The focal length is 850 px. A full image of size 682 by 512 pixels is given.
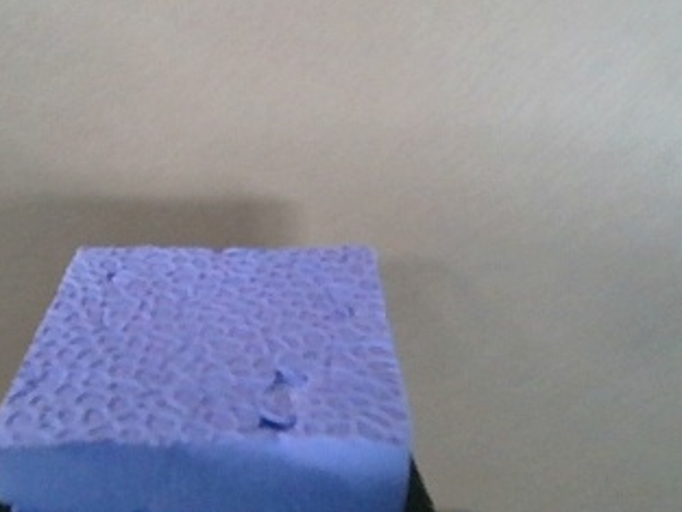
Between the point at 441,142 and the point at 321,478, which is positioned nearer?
the point at 321,478

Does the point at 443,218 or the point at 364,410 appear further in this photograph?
the point at 443,218

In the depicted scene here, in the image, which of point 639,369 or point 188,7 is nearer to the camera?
point 188,7

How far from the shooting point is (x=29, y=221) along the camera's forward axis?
0.647ft

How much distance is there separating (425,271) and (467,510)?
66 mm

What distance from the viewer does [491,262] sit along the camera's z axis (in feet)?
0.687

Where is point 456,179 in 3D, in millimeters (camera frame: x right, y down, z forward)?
(27, -18, 202)

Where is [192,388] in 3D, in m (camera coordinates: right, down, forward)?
(-0.021, 0.019, 0.122)

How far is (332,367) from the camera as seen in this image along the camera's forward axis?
0.129m

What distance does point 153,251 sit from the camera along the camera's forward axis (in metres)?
0.160

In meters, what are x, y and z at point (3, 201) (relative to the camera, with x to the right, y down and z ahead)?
(-0.081, -0.013, 0.196)

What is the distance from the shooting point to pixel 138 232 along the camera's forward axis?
0.200m

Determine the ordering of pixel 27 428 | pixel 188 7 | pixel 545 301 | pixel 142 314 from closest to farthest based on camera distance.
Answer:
pixel 27 428 < pixel 142 314 < pixel 188 7 < pixel 545 301

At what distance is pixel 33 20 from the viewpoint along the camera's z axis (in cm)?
18.4

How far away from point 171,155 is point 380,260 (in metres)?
0.056

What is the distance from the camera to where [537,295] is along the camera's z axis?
213 millimetres

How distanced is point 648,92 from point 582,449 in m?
0.092

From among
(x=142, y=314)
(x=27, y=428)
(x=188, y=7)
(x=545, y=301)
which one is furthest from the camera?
(x=545, y=301)

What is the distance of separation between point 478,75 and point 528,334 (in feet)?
0.215

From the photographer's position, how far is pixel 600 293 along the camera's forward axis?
214mm

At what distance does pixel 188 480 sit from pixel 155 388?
1.4 cm

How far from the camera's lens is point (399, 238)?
20.6 cm

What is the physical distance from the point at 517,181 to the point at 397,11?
4.9 cm
